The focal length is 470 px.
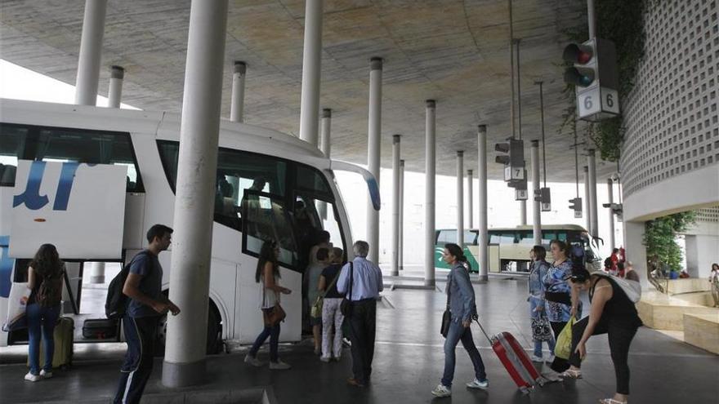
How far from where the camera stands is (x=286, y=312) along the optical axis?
6441mm

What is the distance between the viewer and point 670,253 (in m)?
11.8

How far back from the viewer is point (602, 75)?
19.0ft

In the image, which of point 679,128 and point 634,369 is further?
point 679,128

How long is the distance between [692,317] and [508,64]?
35.9 ft

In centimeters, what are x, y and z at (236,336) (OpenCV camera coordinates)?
(-161, 177, 620)

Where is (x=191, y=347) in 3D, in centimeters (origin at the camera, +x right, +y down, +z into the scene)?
(-173, 150, 487)

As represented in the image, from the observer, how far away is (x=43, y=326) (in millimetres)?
5176

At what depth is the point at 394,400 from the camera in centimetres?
473

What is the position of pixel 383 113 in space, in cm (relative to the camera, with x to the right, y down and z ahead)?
(111, -410, 2178)

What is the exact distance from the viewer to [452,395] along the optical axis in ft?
16.1

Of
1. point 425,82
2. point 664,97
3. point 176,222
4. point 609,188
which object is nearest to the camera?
point 176,222

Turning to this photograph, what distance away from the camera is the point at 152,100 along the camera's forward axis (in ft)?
66.2

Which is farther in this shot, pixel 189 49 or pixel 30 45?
pixel 30 45

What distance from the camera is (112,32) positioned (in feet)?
46.3

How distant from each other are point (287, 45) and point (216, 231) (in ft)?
33.5

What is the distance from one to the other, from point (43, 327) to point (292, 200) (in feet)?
10.7

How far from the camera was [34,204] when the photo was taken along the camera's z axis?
229 inches

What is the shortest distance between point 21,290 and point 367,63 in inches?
504

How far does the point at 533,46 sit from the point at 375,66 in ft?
16.6

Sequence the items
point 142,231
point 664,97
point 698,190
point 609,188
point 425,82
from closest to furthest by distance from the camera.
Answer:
1. point 142,231
2. point 698,190
3. point 664,97
4. point 425,82
5. point 609,188

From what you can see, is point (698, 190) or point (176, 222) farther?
point (698, 190)

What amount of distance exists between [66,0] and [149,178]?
908 centimetres
